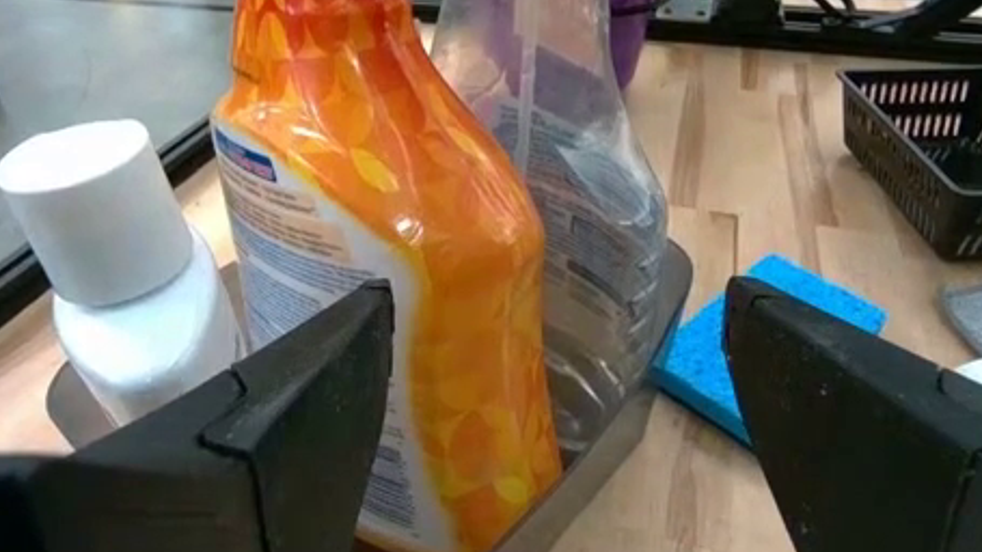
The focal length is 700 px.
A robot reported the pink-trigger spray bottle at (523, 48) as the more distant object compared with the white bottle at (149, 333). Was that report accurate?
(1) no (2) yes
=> (2)
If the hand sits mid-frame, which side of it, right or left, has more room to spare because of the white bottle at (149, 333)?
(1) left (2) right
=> (2)
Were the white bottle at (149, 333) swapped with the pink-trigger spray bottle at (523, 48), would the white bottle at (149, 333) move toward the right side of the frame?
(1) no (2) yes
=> (2)
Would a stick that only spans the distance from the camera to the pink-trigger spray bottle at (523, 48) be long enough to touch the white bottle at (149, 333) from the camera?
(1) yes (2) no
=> (1)
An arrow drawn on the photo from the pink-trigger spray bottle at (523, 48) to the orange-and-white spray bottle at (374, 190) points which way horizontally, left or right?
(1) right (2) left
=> (2)
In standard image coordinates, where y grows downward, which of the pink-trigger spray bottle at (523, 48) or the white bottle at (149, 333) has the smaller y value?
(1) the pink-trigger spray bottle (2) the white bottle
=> (1)
